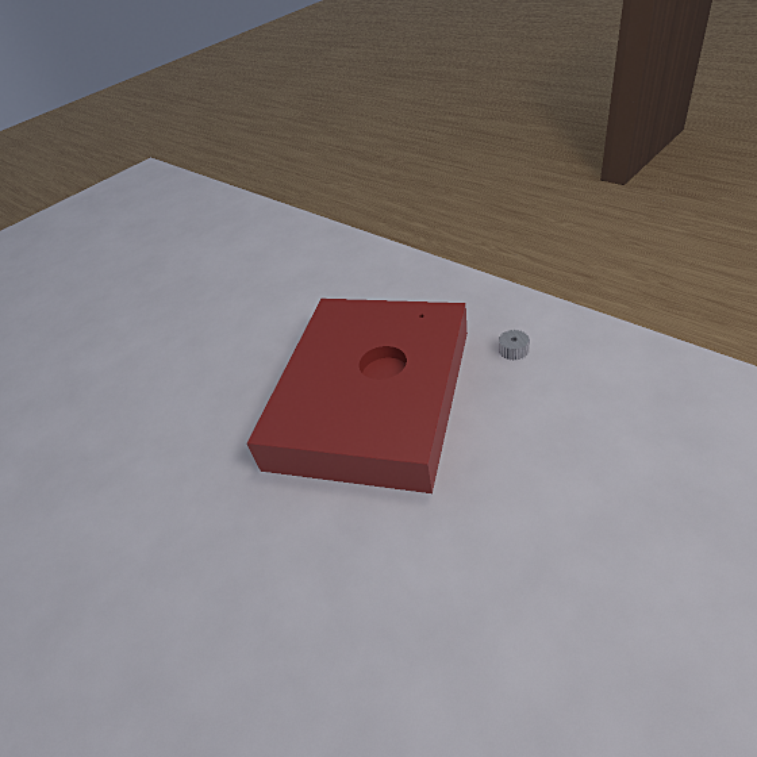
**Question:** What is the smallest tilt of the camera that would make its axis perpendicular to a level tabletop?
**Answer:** 46 degrees.

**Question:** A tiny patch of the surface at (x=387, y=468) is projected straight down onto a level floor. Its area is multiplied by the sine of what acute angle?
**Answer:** 0 degrees.

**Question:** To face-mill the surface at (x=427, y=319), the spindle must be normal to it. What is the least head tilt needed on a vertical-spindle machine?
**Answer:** 1 degree.

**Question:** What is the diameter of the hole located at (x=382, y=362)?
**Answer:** 0.045 meters.

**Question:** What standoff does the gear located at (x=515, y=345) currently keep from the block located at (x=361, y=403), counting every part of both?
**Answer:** 0.035 meters.

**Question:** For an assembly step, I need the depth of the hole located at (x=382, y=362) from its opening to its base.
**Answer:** 0.015 meters.

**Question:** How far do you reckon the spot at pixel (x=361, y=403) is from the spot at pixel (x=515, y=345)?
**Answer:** 0.170 meters.

